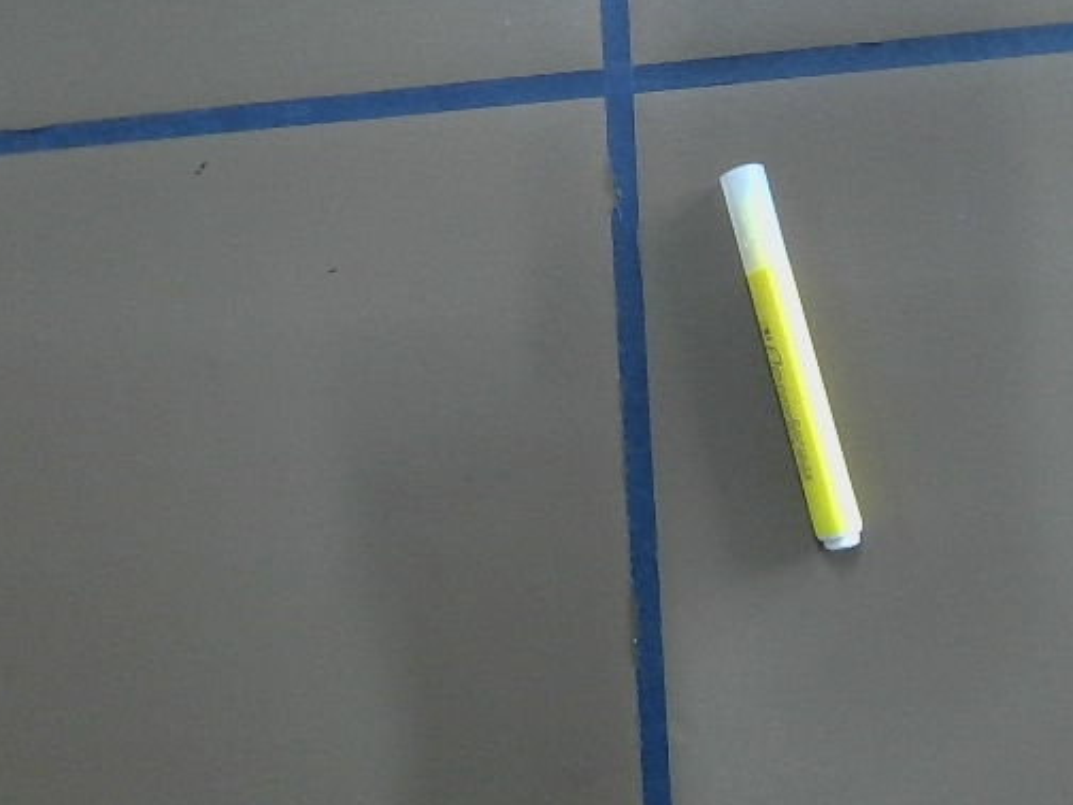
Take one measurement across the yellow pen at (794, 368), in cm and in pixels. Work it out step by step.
True span ≈ 13.3 cm
Endpoints: (741, 166), (843, 548)
Span in the image = √((843 - 741)² + (548 - 166)²) = 395 px
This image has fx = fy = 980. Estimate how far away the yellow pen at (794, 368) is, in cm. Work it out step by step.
Depth = focal length · true span / span in the image = 980 · 13.3 / 395 = 33.0 cm
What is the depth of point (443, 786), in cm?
35.0
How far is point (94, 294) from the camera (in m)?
0.37
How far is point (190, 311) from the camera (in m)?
0.37
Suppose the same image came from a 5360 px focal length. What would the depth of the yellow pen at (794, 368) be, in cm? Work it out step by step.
Depth = focal length · true span / span in the image = 5360 · 13.3 / 395 = 180.5 cm
